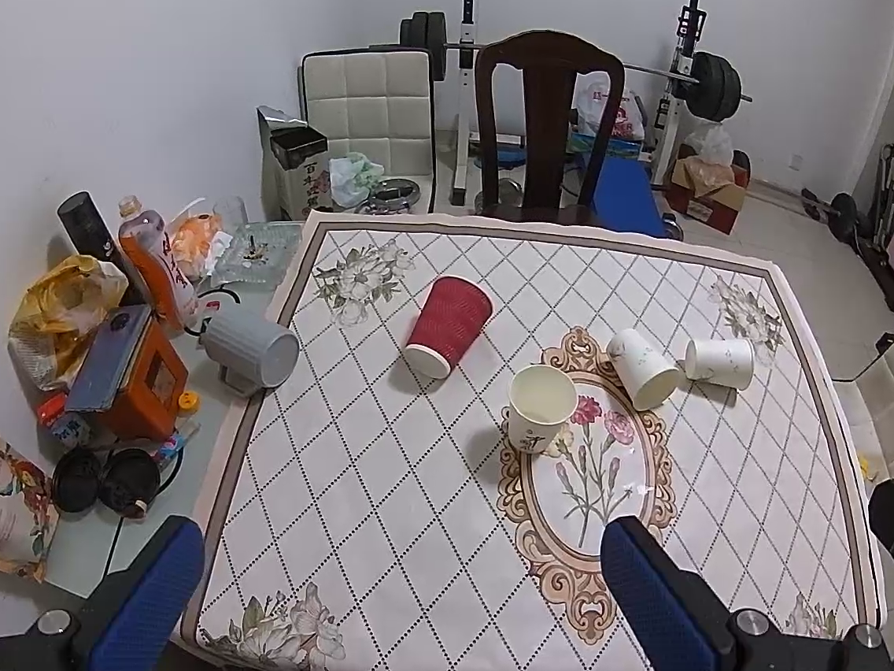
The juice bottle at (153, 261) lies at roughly 56.6cm from the camera.
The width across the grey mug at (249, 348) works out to 12.2cm.
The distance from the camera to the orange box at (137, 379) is 49.3cm.
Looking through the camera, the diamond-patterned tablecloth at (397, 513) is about 49.2cm away.
